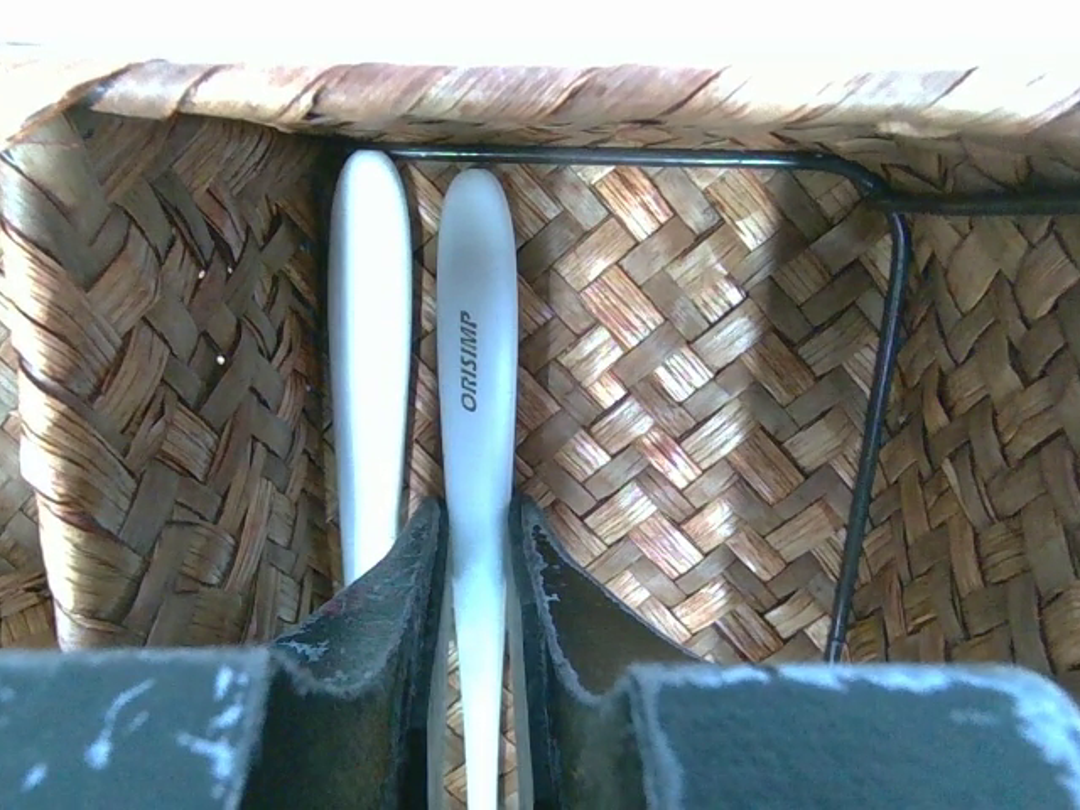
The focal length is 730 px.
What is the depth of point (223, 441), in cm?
10.8
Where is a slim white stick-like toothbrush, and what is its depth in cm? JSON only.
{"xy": [475, 228], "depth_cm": 12.4}
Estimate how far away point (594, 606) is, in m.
0.089
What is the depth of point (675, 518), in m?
0.149
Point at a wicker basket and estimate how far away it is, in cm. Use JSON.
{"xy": [93, 262], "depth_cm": 7.5}
